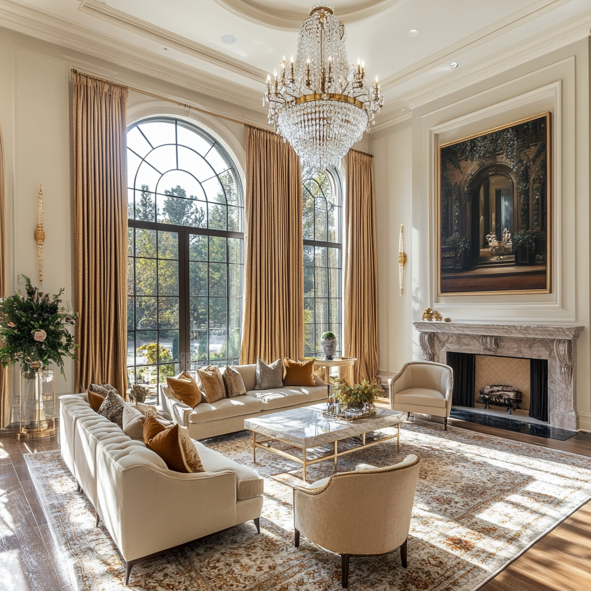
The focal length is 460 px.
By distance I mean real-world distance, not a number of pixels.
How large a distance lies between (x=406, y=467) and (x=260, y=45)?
18.8 feet

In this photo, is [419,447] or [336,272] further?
[336,272]

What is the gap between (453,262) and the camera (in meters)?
7.11

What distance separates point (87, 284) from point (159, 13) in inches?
133

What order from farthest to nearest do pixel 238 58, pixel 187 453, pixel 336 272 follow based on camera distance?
1. pixel 336 272
2. pixel 238 58
3. pixel 187 453

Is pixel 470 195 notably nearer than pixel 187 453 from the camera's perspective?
No

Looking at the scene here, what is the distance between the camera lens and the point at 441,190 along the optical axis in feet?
24.1

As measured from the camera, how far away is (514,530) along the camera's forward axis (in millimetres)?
3213

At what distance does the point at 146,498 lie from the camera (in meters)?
2.60

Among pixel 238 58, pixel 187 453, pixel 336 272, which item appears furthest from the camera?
pixel 336 272

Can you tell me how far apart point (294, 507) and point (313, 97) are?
11.9ft

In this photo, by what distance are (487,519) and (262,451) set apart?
240 cm

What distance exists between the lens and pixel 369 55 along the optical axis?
6492 mm

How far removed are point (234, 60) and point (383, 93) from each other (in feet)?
8.39

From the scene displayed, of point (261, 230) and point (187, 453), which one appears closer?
point (187, 453)

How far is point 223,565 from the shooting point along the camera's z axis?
109 inches

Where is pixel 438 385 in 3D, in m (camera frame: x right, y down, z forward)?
(1.93, 1.21, 6.19)

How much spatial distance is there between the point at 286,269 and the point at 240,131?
2349 mm

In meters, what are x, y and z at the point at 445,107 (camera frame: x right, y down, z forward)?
(2.37, -2.97, 7.26)

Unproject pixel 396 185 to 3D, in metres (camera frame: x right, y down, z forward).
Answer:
(1.88, -2.04, 8.52)

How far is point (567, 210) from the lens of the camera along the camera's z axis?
229 inches

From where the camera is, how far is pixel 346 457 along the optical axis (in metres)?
4.74

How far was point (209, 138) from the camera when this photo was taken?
23.7 feet
